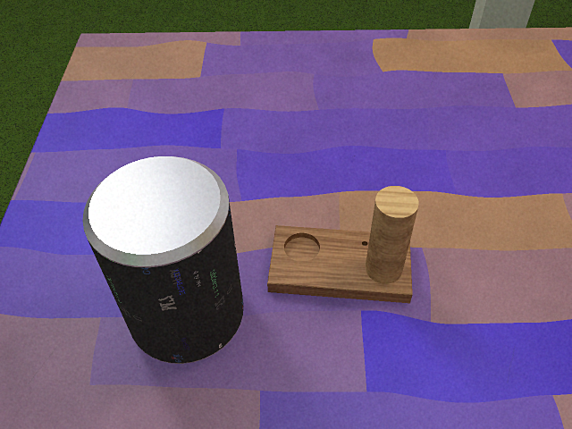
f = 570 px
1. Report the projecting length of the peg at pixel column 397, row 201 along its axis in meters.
0.07
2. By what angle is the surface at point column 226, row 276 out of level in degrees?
90
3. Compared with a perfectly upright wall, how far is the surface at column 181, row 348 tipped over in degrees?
0
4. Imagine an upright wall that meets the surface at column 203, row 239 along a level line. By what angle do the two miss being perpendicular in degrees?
45
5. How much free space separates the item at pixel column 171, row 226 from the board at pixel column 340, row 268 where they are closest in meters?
0.02
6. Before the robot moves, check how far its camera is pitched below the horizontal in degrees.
50
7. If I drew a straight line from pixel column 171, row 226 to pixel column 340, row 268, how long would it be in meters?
0.14
